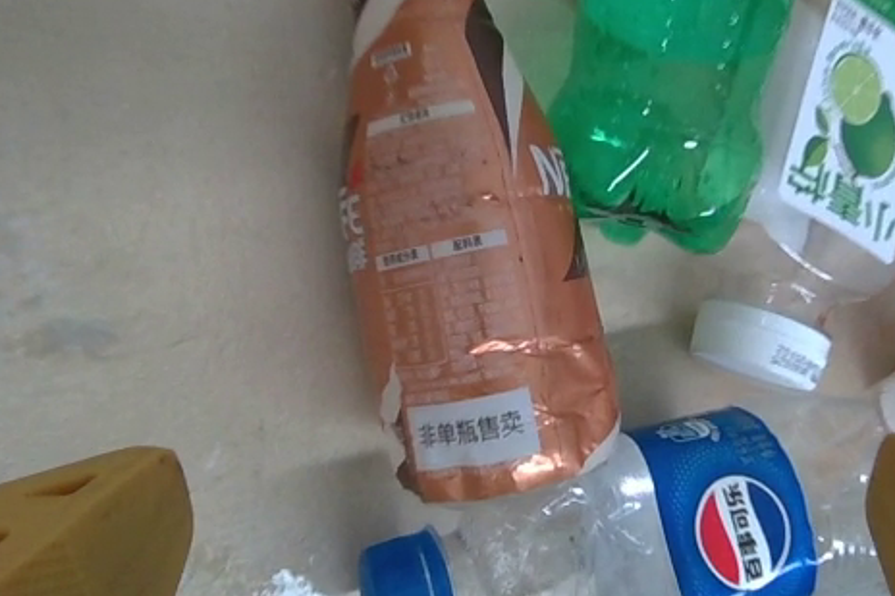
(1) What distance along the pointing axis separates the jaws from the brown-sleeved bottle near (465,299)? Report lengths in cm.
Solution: Approximately 7 cm.
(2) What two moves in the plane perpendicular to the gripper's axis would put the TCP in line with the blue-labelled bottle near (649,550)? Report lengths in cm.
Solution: 3 cm to the right, 9 cm down.
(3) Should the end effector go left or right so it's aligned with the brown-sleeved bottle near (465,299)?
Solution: Left.
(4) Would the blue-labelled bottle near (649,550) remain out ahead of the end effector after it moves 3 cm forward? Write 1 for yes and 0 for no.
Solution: 1
